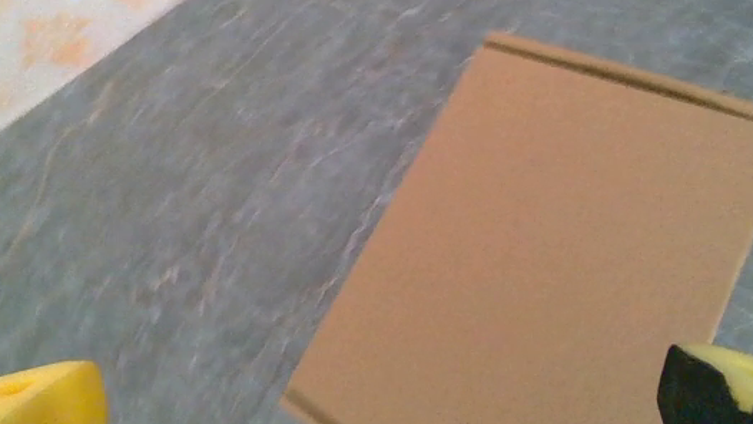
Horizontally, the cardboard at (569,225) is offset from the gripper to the right.
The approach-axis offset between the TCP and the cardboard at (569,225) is 13 centimeters.
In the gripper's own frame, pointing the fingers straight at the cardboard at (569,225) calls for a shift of 8 centimeters to the right and 5 centimeters down.
